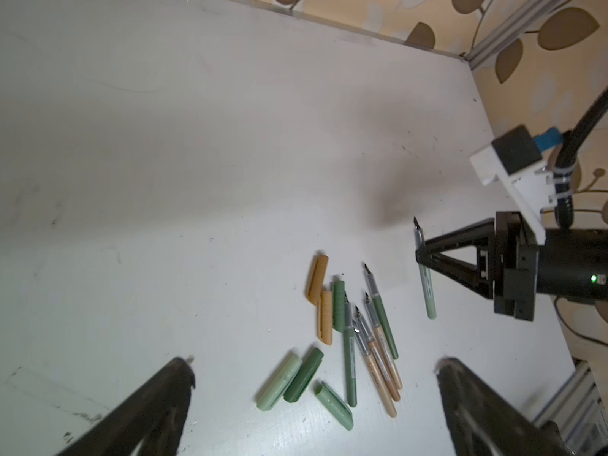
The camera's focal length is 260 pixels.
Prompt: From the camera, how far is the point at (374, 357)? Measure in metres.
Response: About 0.321 metres.

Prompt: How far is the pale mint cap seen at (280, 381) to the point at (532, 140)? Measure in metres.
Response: About 0.313 metres.

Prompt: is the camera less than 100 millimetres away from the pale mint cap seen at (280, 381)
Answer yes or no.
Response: No.

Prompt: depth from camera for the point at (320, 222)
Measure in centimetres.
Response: About 34.1 centimetres.

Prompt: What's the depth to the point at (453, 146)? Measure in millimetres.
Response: About 510 millimetres.

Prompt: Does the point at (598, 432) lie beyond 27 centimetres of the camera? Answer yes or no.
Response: Yes.

